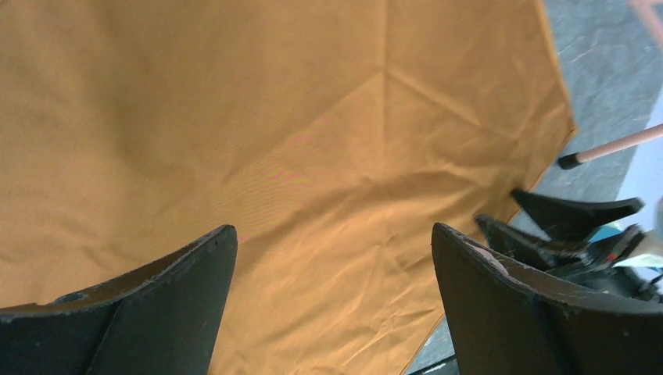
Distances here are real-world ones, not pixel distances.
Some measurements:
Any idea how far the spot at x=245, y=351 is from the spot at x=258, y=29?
24.7 centimetres
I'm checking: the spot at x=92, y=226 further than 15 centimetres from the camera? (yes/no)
yes
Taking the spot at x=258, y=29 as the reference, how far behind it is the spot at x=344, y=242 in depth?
9.4 centimetres
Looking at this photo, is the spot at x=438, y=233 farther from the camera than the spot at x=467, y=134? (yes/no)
no
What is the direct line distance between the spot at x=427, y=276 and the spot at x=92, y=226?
32.0 centimetres
